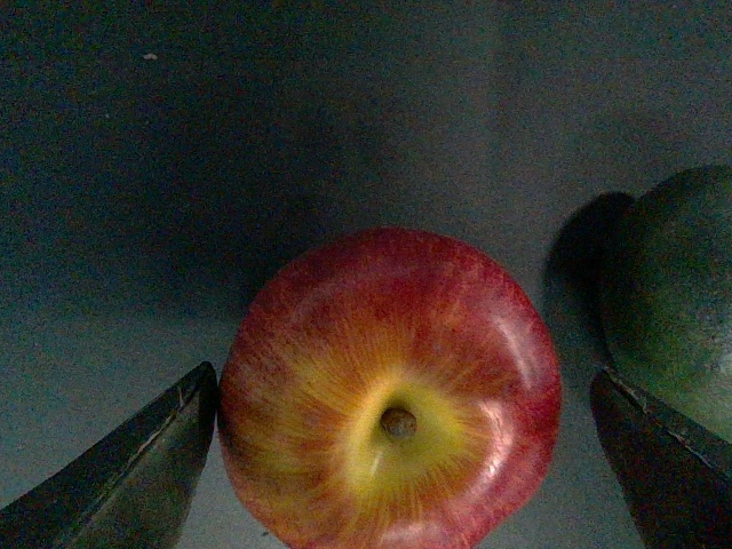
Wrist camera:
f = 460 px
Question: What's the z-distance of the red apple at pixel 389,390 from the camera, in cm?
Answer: 8.8

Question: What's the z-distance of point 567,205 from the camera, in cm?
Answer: 16.3

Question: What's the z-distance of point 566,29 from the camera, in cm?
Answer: 16.2

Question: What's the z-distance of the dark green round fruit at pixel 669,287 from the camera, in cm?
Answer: 12.2

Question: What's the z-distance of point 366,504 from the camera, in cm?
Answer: 8.6

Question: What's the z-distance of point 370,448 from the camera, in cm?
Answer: 8.8

